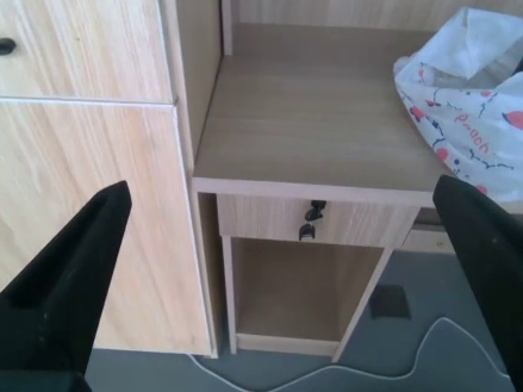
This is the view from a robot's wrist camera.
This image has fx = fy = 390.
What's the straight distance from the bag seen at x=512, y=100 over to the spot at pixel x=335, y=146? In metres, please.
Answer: 0.215m
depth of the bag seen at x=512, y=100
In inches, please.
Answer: 19.0in
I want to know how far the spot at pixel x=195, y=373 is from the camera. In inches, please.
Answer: 39.3in
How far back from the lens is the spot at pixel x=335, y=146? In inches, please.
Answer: 22.4in
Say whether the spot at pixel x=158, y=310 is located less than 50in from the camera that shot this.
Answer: Yes
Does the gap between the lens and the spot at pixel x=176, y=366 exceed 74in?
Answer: No
